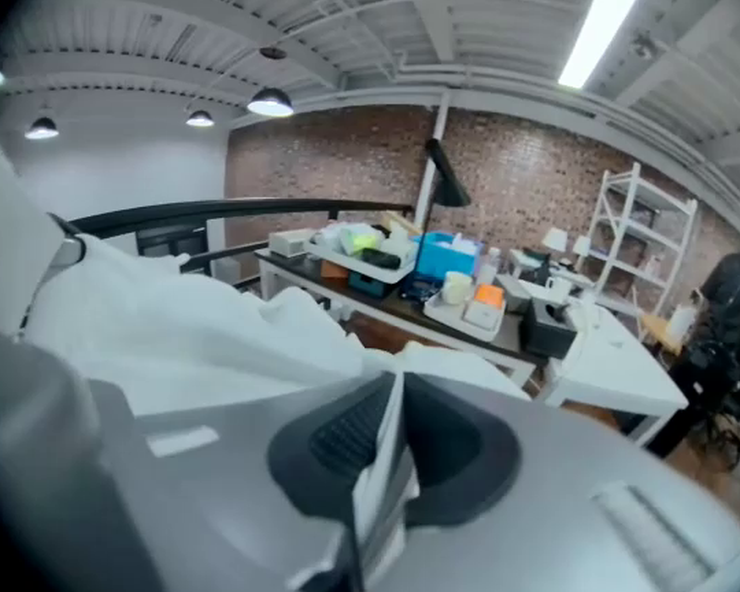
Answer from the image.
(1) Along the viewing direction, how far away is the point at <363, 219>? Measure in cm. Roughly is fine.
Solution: I'd estimate 304 cm.
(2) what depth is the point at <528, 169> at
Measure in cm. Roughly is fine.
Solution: Estimated at 168 cm.
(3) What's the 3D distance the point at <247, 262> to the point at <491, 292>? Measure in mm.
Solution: Looks like 5821 mm.
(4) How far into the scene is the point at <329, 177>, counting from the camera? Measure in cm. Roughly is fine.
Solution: 304 cm.
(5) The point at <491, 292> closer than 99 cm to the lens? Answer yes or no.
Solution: yes
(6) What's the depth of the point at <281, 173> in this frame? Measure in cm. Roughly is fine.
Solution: 352 cm.
